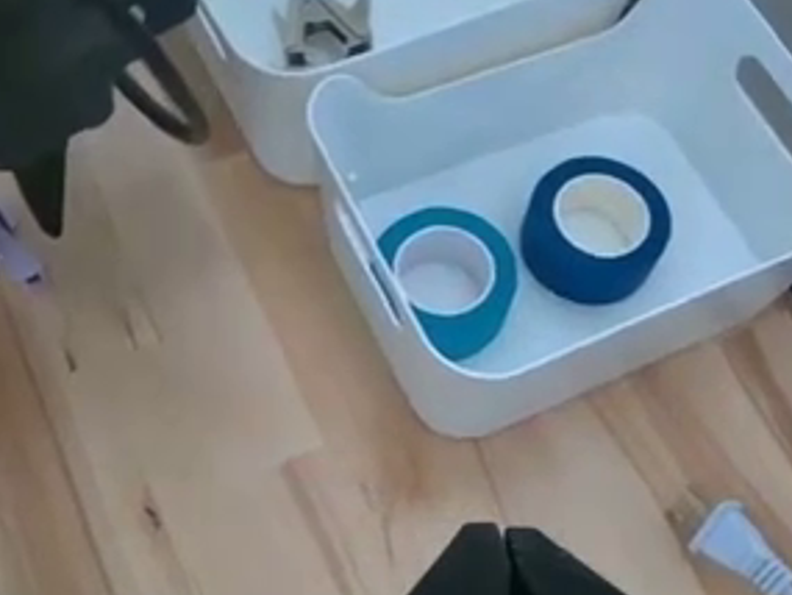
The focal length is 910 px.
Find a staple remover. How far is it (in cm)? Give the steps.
Pixel: (329, 20)
Opposite edges: (283, 33), (368, 23)
Size in the image = √((368 - 283)² + (33 - 23)²) = 86 px
Actual size ≈ 4.1 cm
Depth = focal length · actual size / size in the image = 910 · 4.1 / 86 = 43.4 cm
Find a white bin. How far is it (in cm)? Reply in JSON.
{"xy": [785, 118], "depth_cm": 39.7}
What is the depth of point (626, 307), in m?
0.402
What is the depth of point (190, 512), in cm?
35.3
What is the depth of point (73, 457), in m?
0.357
